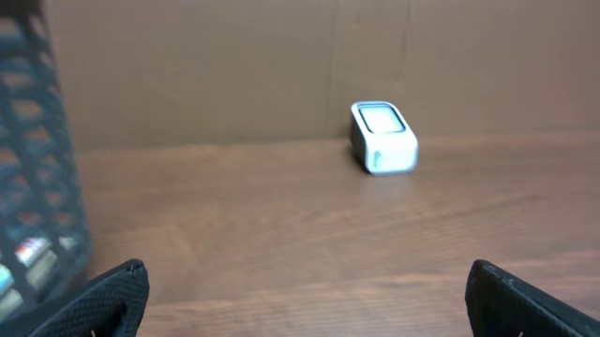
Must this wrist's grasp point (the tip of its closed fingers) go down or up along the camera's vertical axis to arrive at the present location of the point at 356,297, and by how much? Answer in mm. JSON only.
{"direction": "down", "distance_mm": 92}

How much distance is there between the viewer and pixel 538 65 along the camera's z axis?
653 mm

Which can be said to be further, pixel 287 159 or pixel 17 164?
pixel 287 159

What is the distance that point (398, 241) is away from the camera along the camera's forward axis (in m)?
0.37

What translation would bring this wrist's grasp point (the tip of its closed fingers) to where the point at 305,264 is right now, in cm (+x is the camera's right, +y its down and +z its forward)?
(0.5, 7.1, 24.0)

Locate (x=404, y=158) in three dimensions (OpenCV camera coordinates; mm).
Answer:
(175, -19, 514)

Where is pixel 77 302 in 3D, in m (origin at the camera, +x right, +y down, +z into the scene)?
(-0.048, 0.029, 0.065)

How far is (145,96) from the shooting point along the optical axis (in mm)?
570

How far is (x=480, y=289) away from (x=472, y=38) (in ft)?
2.19

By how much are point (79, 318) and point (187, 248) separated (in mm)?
310

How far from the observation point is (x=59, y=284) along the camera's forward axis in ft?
0.83

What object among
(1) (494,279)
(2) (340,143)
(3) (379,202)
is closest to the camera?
(1) (494,279)

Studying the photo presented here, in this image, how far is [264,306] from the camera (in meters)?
0.29

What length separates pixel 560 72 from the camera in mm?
668

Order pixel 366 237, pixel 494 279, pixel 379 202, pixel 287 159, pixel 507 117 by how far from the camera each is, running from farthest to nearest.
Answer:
1. pixel 507 117
2. pixel 287 159
3. pixel 379 202
4. pixel 366 237
5. pixel 494 279

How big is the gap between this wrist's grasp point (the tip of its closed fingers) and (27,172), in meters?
0.22

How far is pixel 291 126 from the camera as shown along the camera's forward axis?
637mm

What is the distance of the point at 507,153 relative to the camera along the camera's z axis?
60.1cm

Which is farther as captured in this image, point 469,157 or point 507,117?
point 507,117

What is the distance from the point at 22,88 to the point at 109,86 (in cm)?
40.5

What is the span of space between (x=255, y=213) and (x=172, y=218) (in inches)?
4.31

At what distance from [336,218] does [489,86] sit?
0.51m

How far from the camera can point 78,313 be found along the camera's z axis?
0.06 meters

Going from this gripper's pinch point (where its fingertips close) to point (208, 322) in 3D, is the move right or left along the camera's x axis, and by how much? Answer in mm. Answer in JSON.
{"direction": "left", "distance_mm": 82}

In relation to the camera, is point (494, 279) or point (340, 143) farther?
point (340, 143)

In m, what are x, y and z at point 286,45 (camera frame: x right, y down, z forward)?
(-0.027, -0.229, 0.560)

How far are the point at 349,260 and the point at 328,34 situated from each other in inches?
16.31
